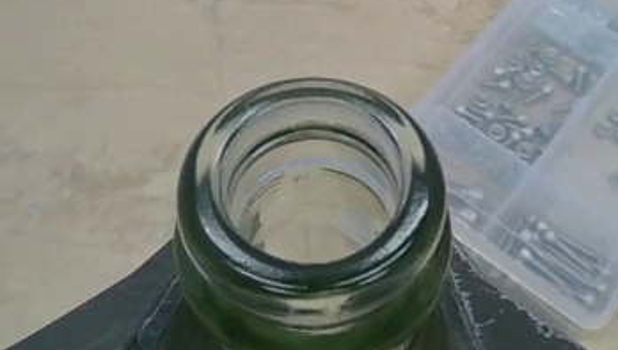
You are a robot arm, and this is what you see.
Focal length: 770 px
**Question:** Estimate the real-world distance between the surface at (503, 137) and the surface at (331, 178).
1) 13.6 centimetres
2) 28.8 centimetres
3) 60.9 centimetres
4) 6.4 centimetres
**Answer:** 2)

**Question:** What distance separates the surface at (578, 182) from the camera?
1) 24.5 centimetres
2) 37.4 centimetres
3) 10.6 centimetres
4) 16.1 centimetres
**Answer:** 2)

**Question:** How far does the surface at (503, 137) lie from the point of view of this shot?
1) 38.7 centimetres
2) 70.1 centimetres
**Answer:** 1)

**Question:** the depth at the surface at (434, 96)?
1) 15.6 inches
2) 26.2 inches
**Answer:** 1)

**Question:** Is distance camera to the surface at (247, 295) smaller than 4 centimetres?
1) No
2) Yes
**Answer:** 1)

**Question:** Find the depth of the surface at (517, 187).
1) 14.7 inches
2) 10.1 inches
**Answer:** 1)

